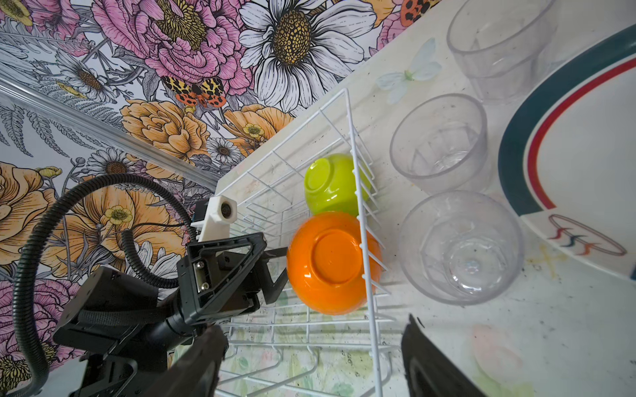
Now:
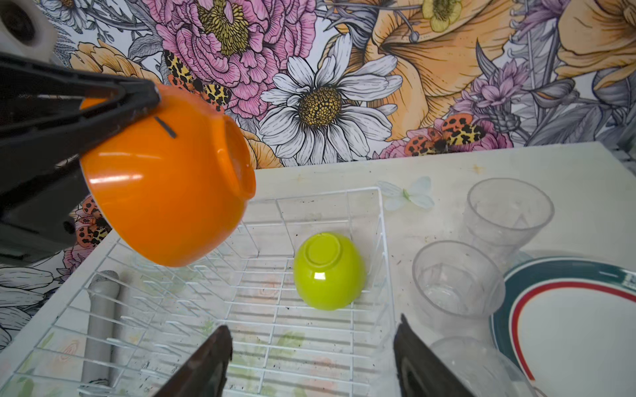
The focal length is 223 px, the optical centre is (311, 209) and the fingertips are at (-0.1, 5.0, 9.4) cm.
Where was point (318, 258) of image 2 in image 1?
[316, 183]
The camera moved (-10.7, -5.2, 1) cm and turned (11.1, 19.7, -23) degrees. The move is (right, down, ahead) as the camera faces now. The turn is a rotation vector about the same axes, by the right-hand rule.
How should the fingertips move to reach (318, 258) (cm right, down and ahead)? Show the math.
Match in image 1: (316, 183)
Lens distortion: small
With the camera's turn undone = (316, 183) rotated by (-11.1, -19.7, 23) degrees = (240, 214)
Shift in x = 240 - 318 = -78 px
Pixels from centre = 240 - 311 = -71 px
Depth = (focal length * move right - pixels from centre * move ahead) / shift = (223 * (-10.7) - (-71) * 1) / (-78) = (-2386.1 - (-71)) / (-78) = -2315.1 / (-78) = 29.7 cm
Right of the camera ~ 1.0 cm
Down from the camera ~ 6.0 cm
From the fingertips = (right, down, depth) - fingertips = (1.0, 6.0, 29.7) - (-0.1, 5.0, 9.4) = (1.1, 1.0, 20.3) cm
Would closing now pinch that exact spot? no
